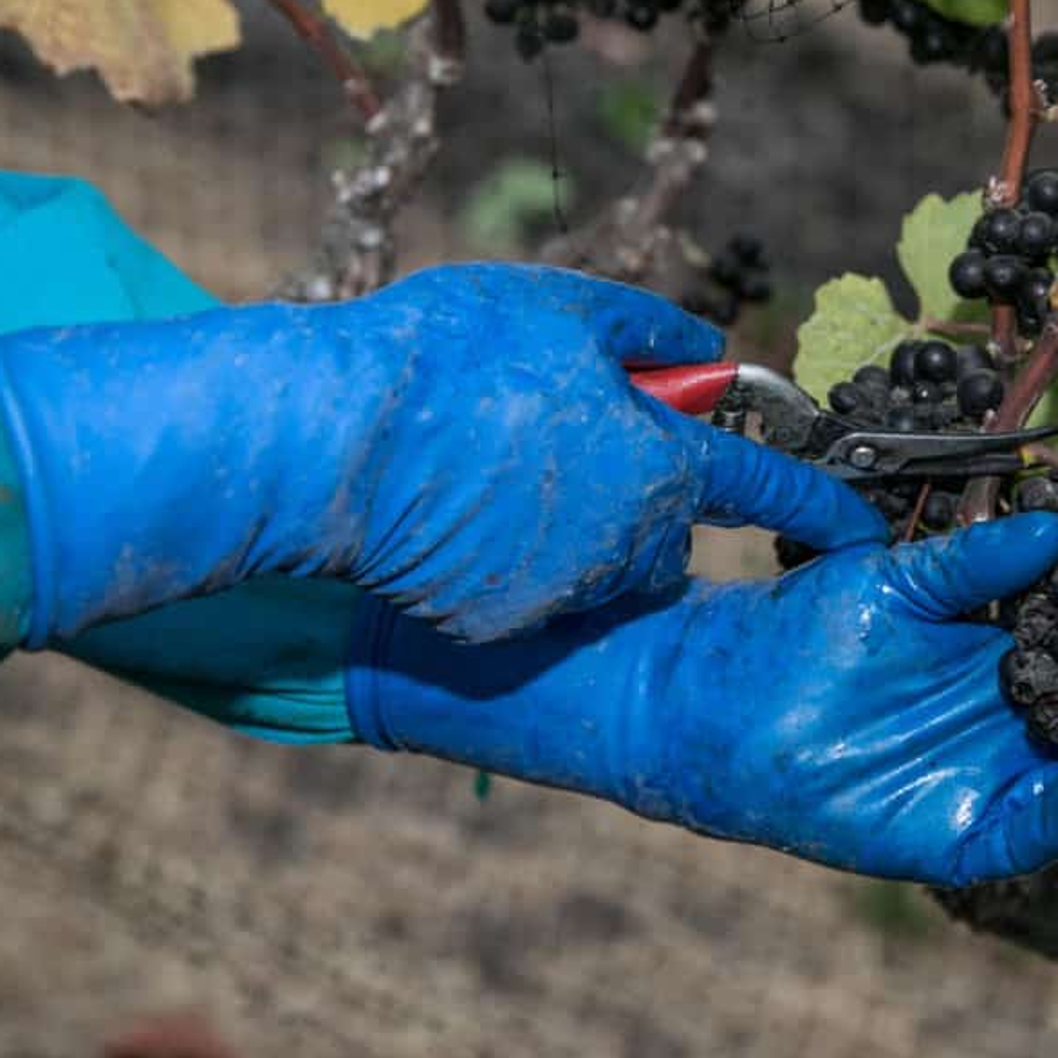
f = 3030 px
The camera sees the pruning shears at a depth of 943 mm.
